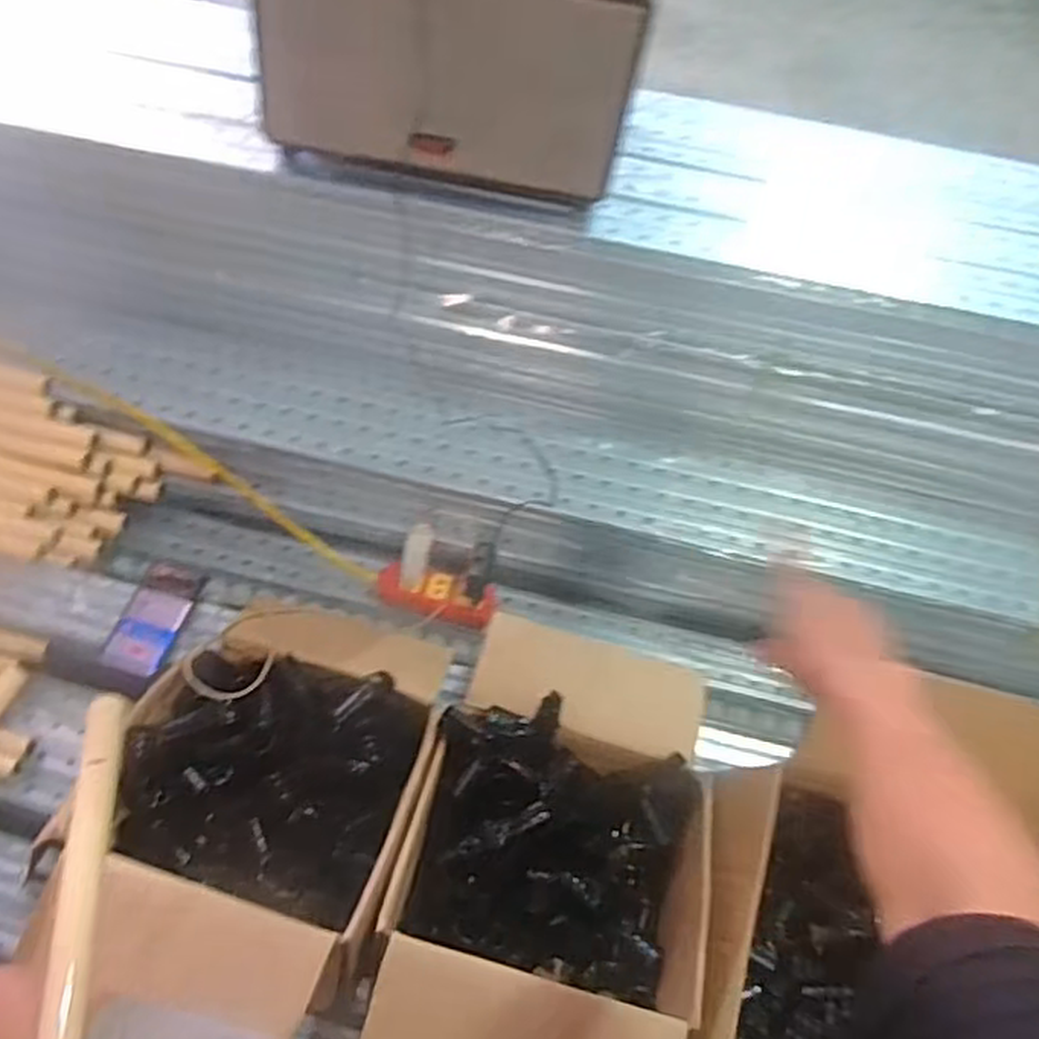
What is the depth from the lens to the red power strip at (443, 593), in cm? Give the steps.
Edges: (376, 582), (496, 610)
Physical span across the line of sight ≈ 16.6 cm
Span in the image = √((496 - 376)² + (610 - 582)²) = 123 px
Focal length ≈ 880 px
Depth = focal length × physical span / span in the image = 880 × 16.6 / 123 = 118.8 cm
